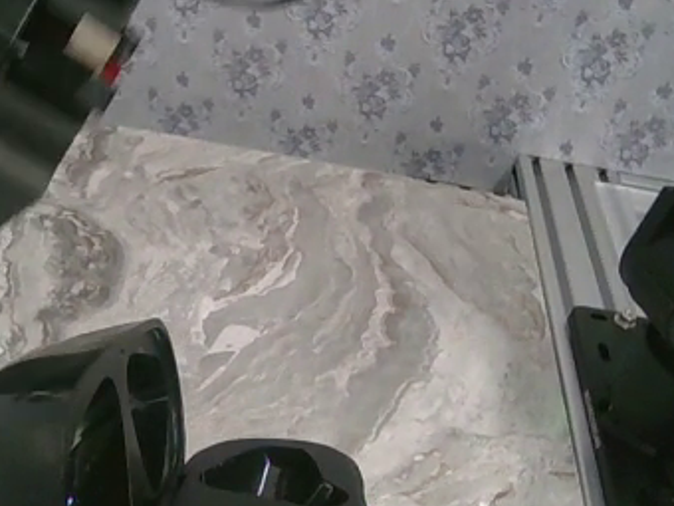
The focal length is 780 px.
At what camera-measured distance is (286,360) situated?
464 millimetres

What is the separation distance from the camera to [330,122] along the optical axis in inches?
28.40

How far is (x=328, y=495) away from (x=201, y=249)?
46.1 cm

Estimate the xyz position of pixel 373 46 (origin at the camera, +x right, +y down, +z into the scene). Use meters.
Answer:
(0.029, -0.175, 0.680)

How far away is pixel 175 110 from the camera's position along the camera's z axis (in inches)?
28.48

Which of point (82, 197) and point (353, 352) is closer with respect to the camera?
point (353, 352)

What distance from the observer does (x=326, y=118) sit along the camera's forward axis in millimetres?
720

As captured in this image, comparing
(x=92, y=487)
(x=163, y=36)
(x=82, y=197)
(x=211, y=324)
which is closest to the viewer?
(x=92, y=487)

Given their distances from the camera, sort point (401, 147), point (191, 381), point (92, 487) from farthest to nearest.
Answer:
point (401, 147) → point (191, 381) → point (92, 487)

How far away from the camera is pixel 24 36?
0.533 feet

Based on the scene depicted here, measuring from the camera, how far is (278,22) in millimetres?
671

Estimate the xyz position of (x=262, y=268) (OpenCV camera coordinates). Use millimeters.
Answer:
(-51, 11, 530)

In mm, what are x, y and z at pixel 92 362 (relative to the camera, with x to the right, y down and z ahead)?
(-22, 10, 67)

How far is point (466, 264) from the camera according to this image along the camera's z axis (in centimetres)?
57.6

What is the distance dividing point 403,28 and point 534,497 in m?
0.406

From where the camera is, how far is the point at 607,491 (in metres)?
0.426

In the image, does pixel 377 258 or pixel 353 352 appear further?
pixel 377 258

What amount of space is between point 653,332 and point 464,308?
0.131 metres

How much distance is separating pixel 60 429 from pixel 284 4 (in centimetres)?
64.5

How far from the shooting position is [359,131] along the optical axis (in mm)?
726

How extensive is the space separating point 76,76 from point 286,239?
1.289 feet

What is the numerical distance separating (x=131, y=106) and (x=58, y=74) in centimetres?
57.9

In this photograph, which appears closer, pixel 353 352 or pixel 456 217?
pixel 353 352
